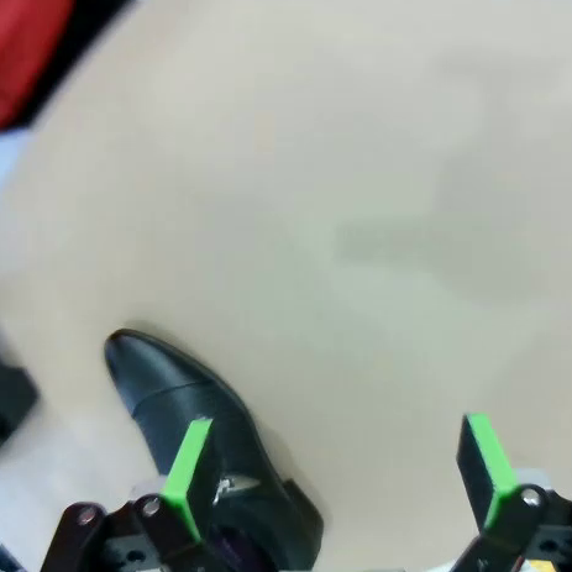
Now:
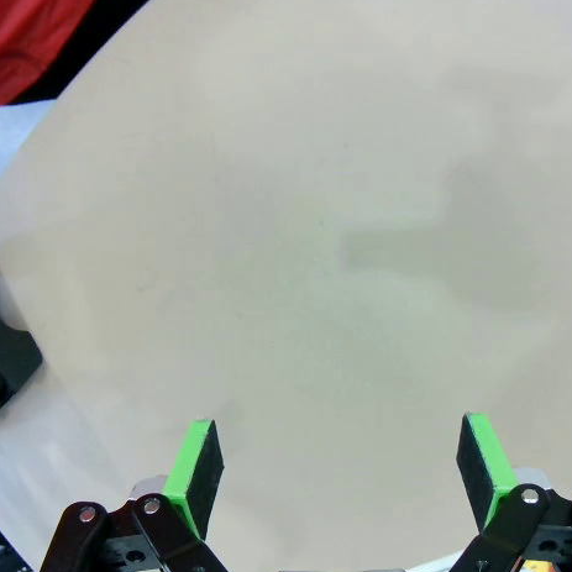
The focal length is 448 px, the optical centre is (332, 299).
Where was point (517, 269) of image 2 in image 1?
[493, 280]
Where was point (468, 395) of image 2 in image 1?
[454, 408]
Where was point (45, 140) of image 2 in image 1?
[22, 180]
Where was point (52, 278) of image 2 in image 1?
[41, 315]
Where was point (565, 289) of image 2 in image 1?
[544, 296]
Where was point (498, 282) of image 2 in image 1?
[475, 294]
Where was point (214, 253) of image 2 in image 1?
[191, 284]
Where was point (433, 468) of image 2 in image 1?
[424, 480]
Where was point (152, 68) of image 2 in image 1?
[117, 103]
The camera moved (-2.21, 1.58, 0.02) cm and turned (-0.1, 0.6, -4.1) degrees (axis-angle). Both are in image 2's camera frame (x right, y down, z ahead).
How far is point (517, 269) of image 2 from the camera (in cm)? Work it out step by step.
Match in image 1: (493, 280)
Lens distortion: too large to triangulate
Estimated depth ≈ 31.4 cm
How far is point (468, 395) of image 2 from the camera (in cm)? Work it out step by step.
Match in image 1: (454, 408)
Lens distortion: too large to triangulate
Estimated depth ≈ 34.7 cm
